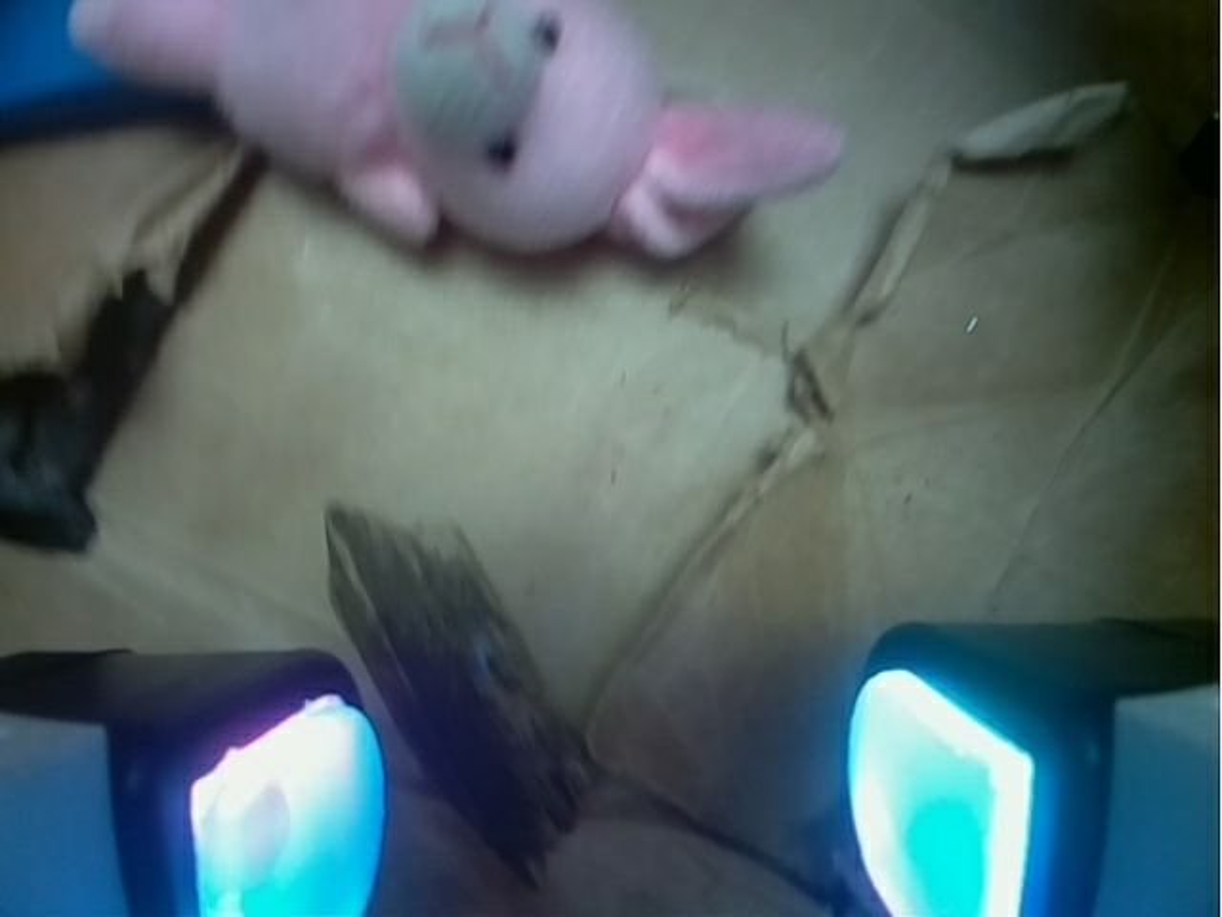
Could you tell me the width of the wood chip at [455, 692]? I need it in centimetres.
About 2.7 centimetres

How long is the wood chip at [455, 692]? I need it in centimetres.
About 7.2 centimetres

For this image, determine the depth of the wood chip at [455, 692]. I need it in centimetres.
About 11.3 centimetres

